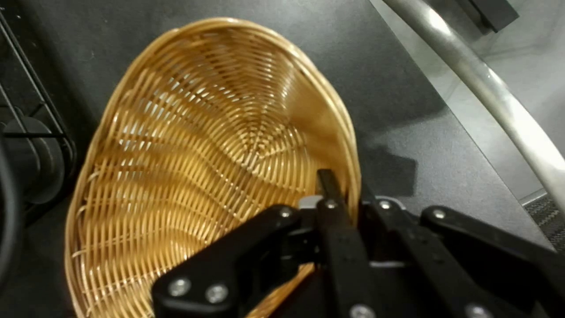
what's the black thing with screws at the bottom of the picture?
it's the gripper.
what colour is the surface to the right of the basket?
dark grey
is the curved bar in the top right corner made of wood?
no, it looks like shiny silver metal.
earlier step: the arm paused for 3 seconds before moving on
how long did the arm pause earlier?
3 seconds
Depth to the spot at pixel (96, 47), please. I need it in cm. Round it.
33 cm
